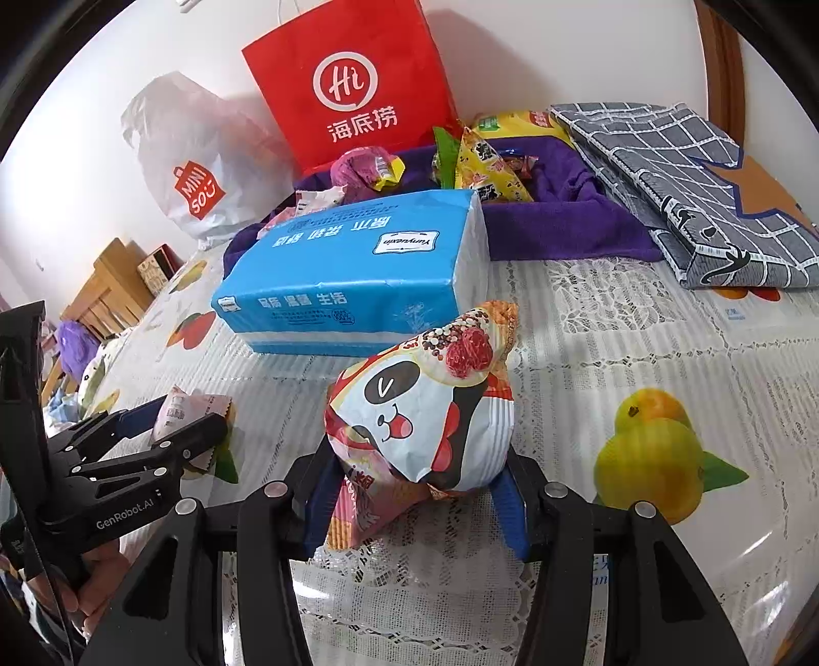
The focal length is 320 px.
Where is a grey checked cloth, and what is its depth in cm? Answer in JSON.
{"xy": [649, 153], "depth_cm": 22.0}
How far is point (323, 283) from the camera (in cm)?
13.1
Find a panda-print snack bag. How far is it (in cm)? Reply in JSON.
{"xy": [419, 419], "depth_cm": 8.3}
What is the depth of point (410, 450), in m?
0.082
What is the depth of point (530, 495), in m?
0.073
